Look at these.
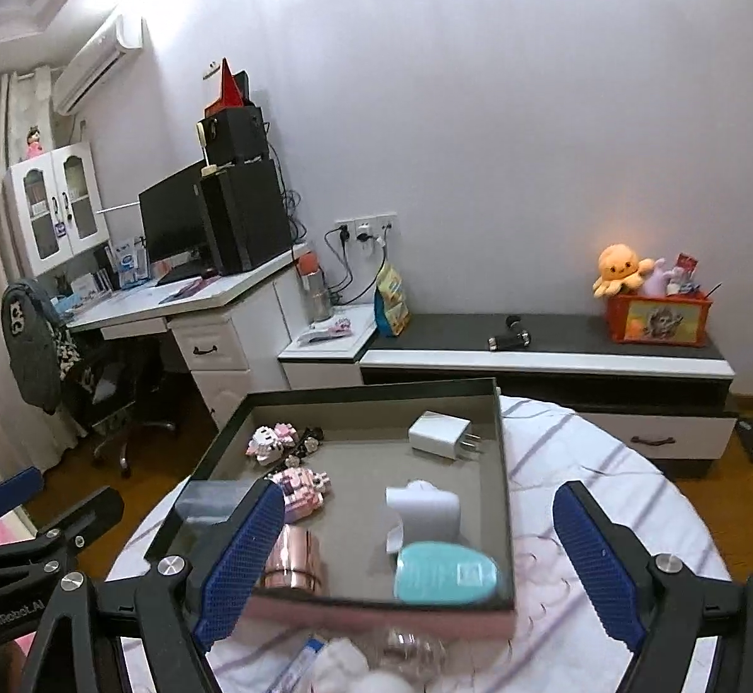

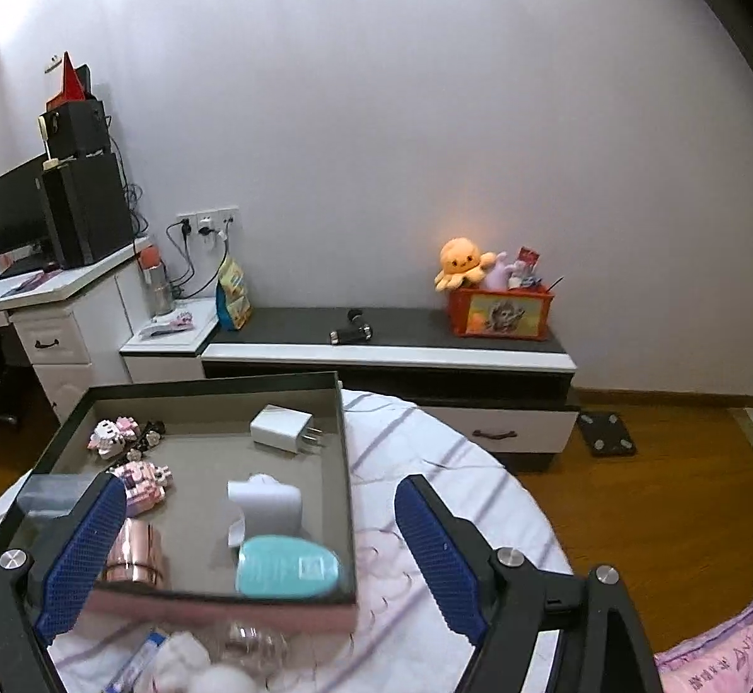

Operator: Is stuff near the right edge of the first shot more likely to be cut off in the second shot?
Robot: No.
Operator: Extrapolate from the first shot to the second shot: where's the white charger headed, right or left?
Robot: Left.
